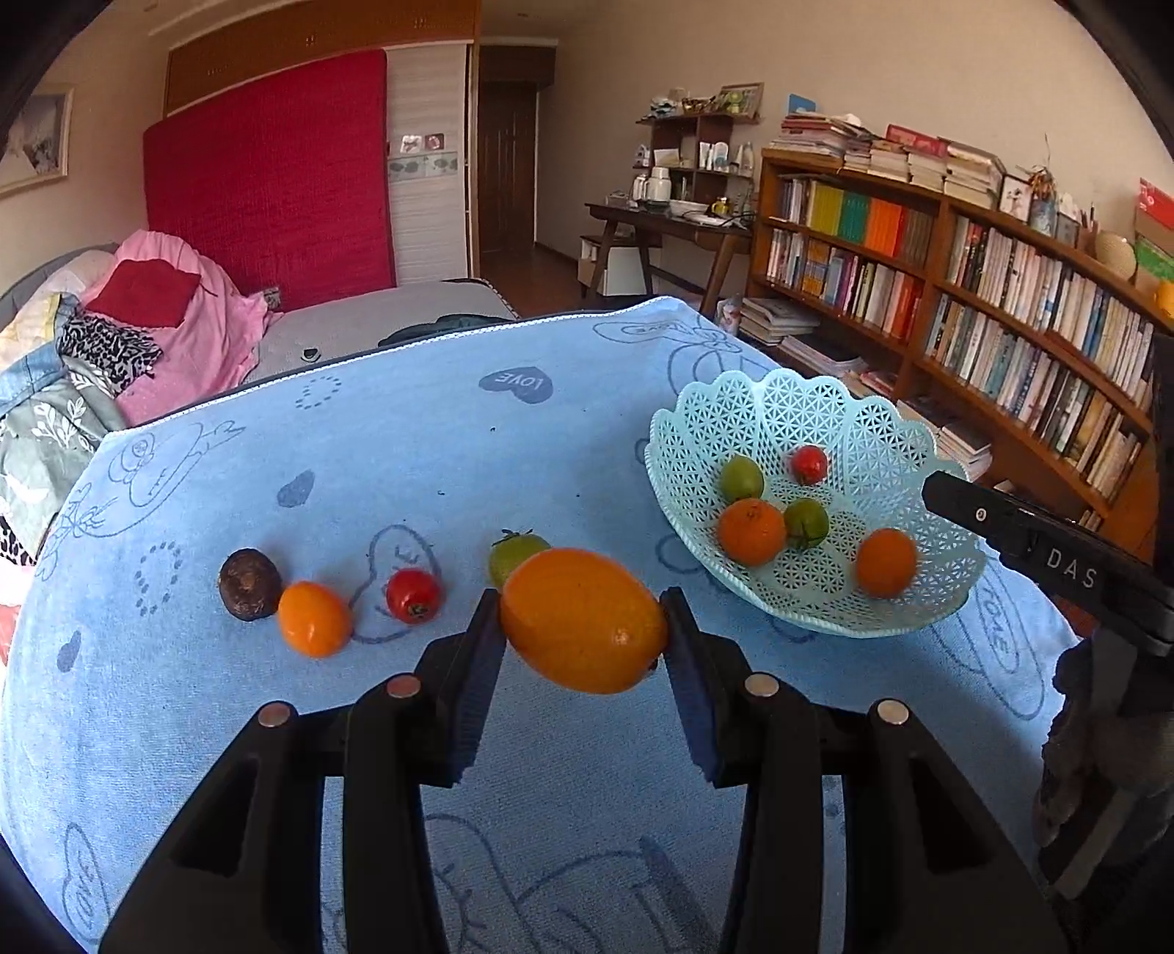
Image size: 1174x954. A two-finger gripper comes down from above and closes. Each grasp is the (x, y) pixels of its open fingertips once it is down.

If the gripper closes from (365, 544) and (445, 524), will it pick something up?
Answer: No

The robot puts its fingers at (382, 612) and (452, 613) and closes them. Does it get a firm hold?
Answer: Yes

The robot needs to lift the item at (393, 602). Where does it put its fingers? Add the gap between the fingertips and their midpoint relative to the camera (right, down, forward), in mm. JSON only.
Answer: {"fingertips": [[372, 620], [461, 589]], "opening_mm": 51, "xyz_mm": [-85, 62, 216]}

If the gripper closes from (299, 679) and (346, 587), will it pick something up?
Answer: Yes

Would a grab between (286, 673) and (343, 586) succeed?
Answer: Yes

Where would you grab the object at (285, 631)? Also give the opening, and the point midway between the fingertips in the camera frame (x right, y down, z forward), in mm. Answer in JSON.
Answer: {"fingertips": [[277, 660], [364, 599]], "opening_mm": 60, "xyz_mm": [-134, 74, 194]}

